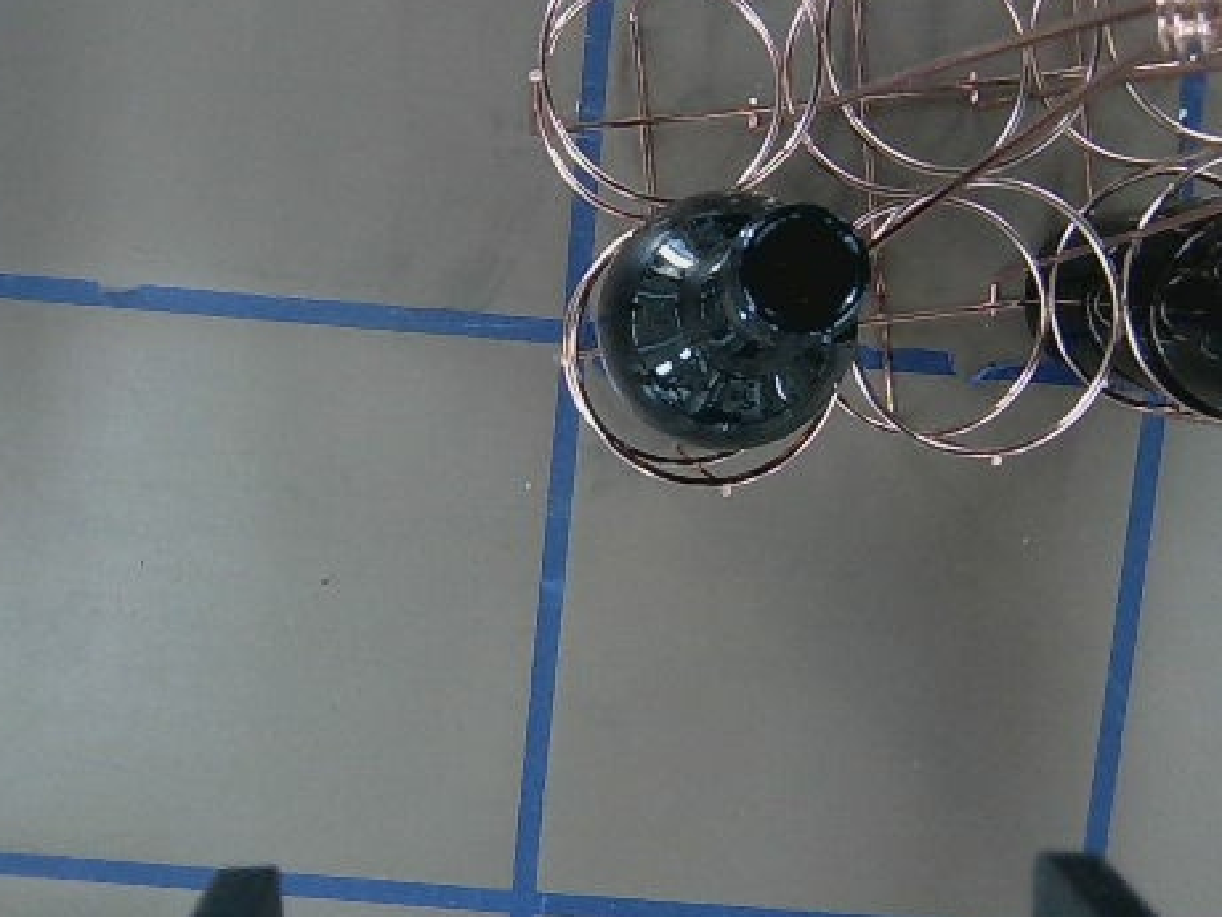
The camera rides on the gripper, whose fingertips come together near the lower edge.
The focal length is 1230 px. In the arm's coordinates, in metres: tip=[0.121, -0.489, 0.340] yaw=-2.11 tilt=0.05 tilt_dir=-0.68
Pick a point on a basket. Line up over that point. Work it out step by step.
Basket: at (899, 35)
Spot straight below the gripper: (585, 543)
Gap right in the image: about 0.126 m
Gap up in the image: about 0.200 m
Image right, in the arm's axes = (cos(yaw), sin(yaw)) = (cos(-2.11), sin(-2.11)) = (-0.513, -0.858)
Image up, in the arm's axes = (-sin(yaw), cos(yaw)) = (0.858, -0.513)
Move = gap right * image right + gap up * image up = 0.126 * (-0.513, -0.858) + 0.200 * (0.858, -0.513) = (0.107, -0.211) m
New position = tip + move = (0.121, -0.489) + (0.107, -0.211) = (0.228, -0.700) m
Distance to move = sqrt(0.107^2 + (-0.211)^2) = 0.237 m
Lined up before moving (within 0.02 m)? 0.237 >= 0.02, so no
